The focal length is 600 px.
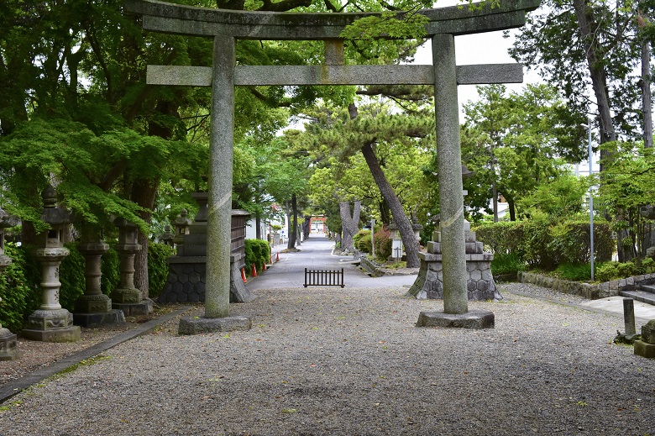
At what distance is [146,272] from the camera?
1227cm

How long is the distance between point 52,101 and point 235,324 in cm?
459

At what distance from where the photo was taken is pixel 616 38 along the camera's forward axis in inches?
725

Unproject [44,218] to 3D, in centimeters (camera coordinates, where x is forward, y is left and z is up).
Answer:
(809, 382, 0)

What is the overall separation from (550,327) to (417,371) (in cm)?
371

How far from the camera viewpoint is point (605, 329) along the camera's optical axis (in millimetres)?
8367

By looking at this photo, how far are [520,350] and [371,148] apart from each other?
1831 centimetres

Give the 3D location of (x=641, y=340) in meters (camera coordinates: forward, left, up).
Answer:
(6.31, -3.30, -1.29)

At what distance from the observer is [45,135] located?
7715 millimetres

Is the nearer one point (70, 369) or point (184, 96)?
point (70, 369)

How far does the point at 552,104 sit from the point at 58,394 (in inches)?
1139

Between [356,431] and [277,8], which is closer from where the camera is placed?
[356,431]

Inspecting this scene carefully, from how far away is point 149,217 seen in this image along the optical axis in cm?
1222

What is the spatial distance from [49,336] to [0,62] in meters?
4.67

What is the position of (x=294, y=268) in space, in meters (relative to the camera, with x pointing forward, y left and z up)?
(29.22, 1.61, -2.45)

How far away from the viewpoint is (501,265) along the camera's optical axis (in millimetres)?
19578

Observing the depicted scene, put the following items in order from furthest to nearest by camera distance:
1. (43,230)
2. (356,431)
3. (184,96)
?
(184,96), (43,230), (356,431)

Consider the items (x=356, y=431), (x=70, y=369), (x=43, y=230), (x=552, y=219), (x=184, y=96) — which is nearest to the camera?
(x=356, y=431)

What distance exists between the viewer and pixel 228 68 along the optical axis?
8.40 metres

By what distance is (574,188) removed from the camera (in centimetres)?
2055

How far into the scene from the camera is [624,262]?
15.2 m

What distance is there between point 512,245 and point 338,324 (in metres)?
12.6

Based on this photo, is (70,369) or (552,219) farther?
(552,219)
